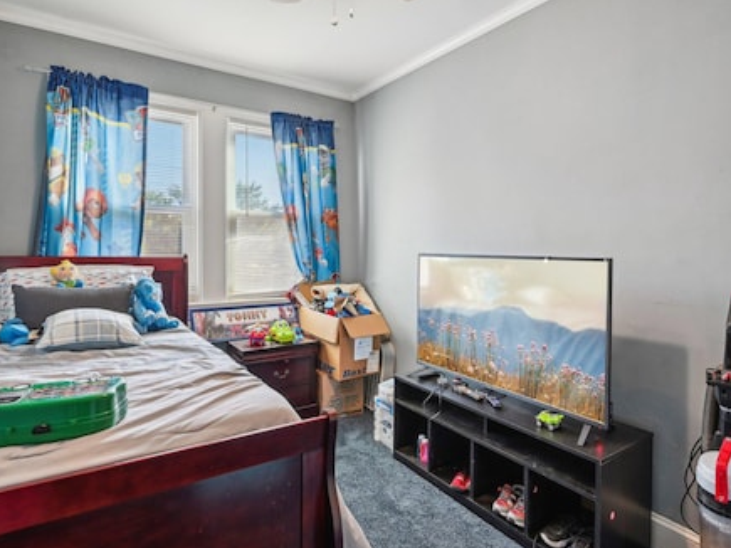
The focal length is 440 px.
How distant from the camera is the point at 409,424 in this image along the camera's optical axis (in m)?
2.77

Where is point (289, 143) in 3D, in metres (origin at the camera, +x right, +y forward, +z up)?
(-0.60, 3.47, 1.04)

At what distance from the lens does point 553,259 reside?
76.8 inches

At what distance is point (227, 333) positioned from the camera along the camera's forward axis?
328 centimetres

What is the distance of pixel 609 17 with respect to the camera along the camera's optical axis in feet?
6.53

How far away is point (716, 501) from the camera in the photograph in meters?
1.43

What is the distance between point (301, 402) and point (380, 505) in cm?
117

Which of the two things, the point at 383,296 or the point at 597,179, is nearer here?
the point at 597,179

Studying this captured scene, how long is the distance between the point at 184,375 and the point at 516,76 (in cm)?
226

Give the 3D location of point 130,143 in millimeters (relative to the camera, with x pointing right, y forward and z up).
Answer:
(-1536, 2871, 859)

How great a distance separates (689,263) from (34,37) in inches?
144

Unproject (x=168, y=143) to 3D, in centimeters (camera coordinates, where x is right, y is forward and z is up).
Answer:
(-140, 313, 94)

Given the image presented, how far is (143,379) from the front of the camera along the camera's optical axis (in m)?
1.59

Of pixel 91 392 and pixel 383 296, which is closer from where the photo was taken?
pixel 91 392

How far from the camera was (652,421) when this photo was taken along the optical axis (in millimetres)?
1937

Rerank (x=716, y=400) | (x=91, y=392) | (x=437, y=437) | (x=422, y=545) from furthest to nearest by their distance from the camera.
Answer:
(x=437, y=437) → (x=422, y=545) → (x=716, y=400) → (x=91, y=392)

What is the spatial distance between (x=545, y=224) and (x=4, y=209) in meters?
3.07

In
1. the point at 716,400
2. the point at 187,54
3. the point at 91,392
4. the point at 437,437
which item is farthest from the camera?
the point at 187,54

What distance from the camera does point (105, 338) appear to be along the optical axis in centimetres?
202

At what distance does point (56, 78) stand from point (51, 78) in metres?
0.03

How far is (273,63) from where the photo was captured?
319cm

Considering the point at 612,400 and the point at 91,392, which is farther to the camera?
the point at 612,400

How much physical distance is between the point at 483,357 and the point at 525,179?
1.00 m
